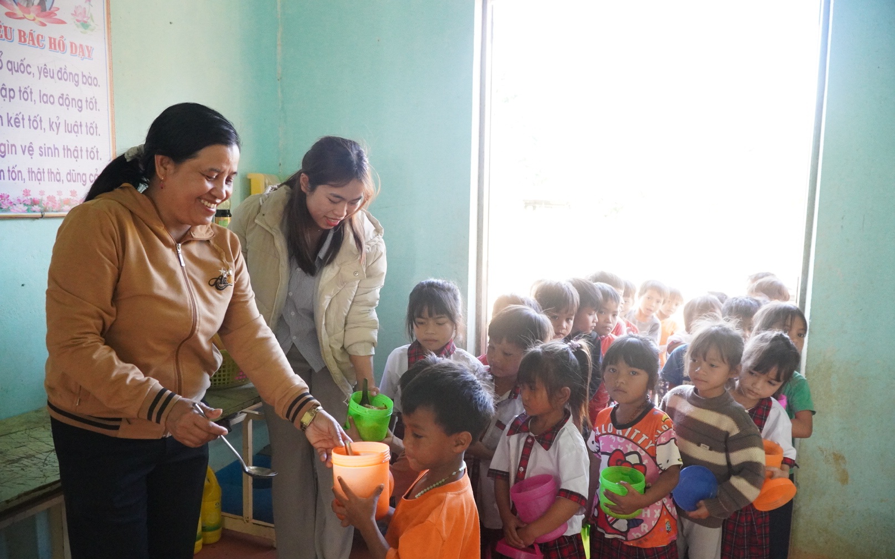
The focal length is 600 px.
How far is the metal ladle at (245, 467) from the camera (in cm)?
154.4
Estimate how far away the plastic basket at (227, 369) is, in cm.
242.0
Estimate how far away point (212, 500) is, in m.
2.805
